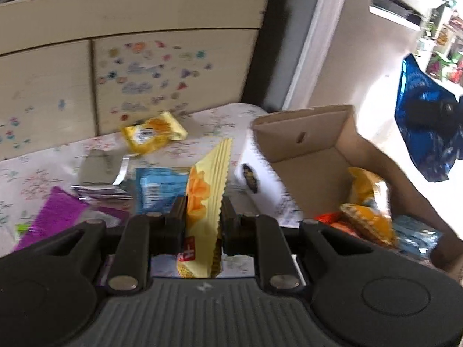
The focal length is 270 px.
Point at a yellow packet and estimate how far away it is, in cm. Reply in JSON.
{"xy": [148, 137], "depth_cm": 37.0}
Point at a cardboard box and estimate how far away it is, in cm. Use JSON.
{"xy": [295, 158], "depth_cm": 37.4}
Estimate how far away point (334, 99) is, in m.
0.496
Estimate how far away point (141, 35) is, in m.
0.322
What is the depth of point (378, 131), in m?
1.073
